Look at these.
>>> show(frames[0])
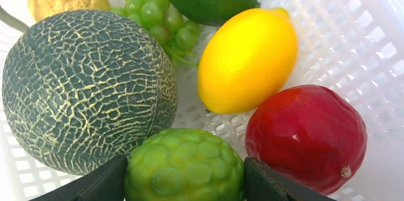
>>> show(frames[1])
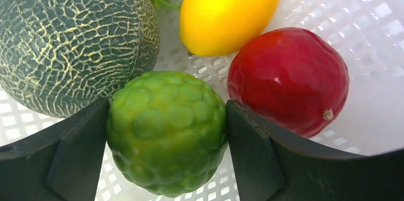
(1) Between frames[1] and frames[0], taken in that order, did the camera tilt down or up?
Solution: up
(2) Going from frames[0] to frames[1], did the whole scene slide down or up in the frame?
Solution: up
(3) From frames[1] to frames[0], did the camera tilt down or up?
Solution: up
